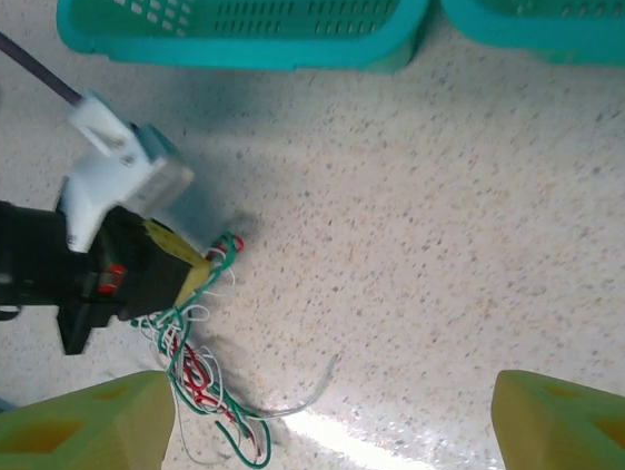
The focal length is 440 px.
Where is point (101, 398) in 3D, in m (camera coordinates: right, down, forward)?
(-0.038, 0.029, 0.079)

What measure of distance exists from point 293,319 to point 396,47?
205 millimetres

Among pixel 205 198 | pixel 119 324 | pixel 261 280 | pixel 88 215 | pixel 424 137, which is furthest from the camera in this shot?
pixel 119 324

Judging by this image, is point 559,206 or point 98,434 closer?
point 98,434

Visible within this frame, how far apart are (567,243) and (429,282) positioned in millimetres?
85

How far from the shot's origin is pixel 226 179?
0.363 m

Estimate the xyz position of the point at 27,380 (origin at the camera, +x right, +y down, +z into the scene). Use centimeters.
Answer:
(-29.3, 14.9, 45.4)

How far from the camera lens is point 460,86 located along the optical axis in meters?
0.286

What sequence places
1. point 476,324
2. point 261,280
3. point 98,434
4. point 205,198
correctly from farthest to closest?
point 205,198 > point 261,280 > point 476,324 > point 98,434

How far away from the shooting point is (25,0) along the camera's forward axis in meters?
0.502

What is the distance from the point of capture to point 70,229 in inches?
9.80

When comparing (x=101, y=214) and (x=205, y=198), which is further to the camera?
(x=205, y=198)

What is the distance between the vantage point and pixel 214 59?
0.245 metres

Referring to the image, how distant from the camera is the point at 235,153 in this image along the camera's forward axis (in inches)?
14.20

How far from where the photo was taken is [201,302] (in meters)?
0.365

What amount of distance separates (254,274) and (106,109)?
16.0 cm

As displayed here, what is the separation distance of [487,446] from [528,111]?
209mm

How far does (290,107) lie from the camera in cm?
34.1

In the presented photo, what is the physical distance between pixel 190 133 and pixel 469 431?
316 millimetres

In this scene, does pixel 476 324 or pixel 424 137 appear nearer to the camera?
pixel 476 324

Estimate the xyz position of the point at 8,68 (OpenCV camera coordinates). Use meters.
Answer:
(-0.351, -0.192, 0.506)

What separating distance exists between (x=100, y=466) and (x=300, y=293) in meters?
0.259

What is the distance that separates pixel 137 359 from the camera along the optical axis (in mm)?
391
